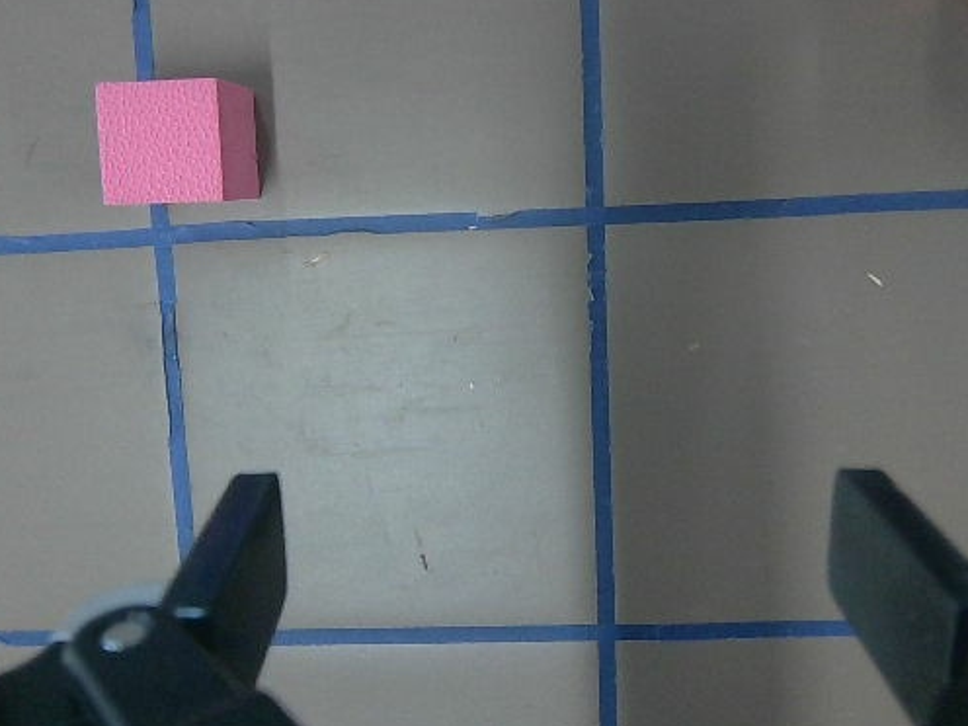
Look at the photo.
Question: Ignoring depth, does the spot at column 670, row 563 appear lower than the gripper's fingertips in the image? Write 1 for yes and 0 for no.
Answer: 1

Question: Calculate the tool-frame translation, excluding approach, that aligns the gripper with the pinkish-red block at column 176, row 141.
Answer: left by 6.7 in and up by 1.5 in

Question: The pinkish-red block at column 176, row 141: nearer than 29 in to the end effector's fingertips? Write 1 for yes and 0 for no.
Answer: 1

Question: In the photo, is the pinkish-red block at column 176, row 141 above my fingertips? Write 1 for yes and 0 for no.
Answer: 1

